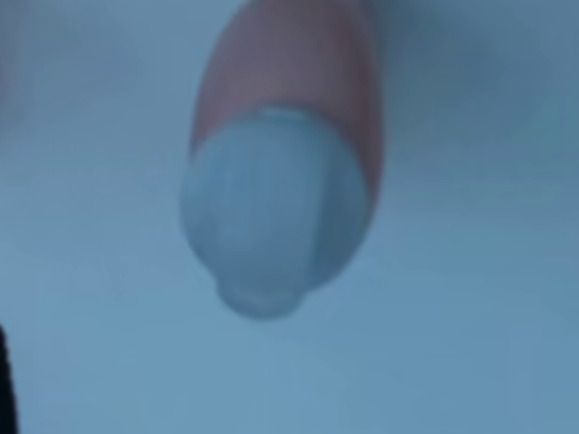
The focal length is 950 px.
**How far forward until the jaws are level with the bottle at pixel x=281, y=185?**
2.5 cm

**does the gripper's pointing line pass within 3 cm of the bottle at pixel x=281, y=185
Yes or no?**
yes

